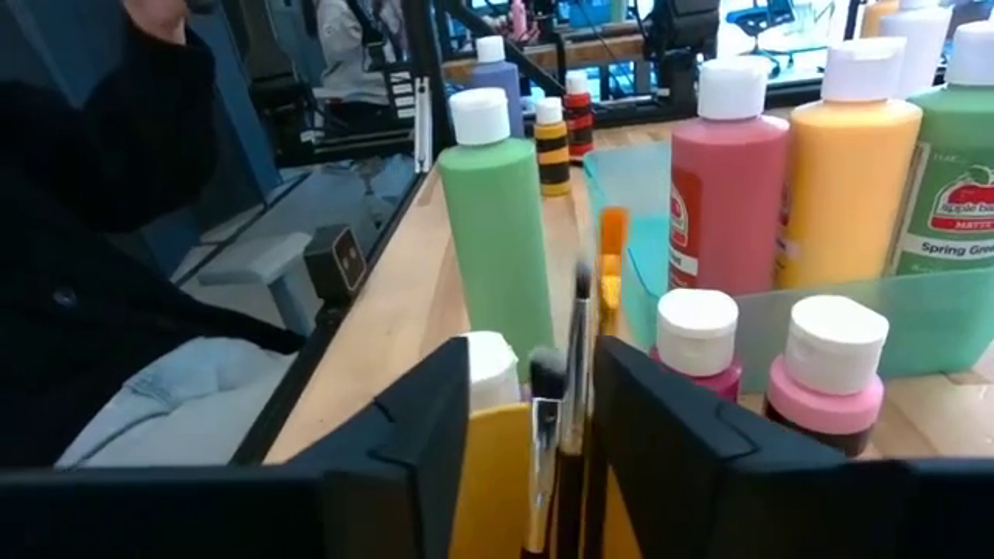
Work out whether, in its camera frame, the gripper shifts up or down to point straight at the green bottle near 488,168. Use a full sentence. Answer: In the gripper's camera frame, the direction toward the green bottle near 488,168 is up.
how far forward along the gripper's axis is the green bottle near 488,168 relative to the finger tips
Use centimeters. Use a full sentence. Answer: The axial distance from the jaws to the green bottle near 488,168 is 14.6cm.
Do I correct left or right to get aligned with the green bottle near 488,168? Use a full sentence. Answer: Measured against the claw, the green bottle near 488,168 lies left.
